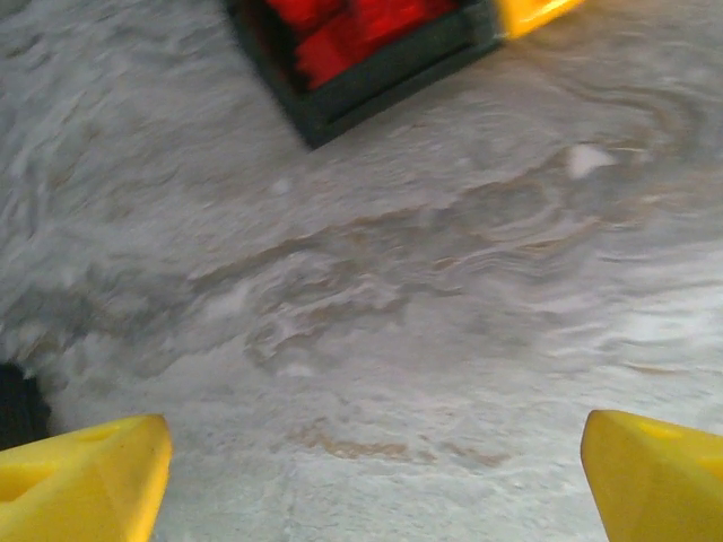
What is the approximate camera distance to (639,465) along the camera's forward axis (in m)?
0.074

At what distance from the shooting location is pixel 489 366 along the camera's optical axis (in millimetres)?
239

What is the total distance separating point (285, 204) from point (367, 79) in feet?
0.307

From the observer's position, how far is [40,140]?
345 mm

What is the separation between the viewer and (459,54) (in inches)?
8.78

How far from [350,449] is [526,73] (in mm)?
237

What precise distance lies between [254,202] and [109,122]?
0.143m

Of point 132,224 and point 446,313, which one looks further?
point 132,224

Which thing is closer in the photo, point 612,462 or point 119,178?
point 612,462

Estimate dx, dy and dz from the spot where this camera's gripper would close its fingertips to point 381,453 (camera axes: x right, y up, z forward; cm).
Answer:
(0.7, -6.7, 15.6)

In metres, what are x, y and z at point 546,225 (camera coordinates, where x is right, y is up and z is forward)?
(0.097, 0.025, 0.239)

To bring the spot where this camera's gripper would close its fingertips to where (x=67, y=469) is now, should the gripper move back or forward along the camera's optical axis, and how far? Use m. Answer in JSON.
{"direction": "back", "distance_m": 0.025}

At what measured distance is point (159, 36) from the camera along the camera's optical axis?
325mm

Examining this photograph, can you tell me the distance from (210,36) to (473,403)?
0.989 ft

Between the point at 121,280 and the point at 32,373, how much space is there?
101 millimetres

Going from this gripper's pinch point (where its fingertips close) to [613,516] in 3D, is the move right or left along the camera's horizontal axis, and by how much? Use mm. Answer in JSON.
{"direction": "right", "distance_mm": 45}

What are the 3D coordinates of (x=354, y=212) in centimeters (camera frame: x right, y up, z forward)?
(-0.8, 3.6, 26.9)

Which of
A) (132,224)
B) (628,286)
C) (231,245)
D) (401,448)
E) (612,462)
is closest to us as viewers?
(612,462)

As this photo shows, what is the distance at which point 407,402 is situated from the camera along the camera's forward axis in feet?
0.814

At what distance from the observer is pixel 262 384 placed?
0.893 feet

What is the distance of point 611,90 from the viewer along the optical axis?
23.8 centimetres

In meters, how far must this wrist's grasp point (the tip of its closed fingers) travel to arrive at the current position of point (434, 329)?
0.160

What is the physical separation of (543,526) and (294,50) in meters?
0.289

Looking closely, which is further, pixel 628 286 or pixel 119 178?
pixel 119 178

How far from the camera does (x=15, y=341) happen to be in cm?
32.9

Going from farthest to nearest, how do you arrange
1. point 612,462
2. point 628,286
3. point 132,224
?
point 132,224
point 628,286
point 612,462

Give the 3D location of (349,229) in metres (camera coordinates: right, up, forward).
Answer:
(-0.011, 0.025, 0.269)
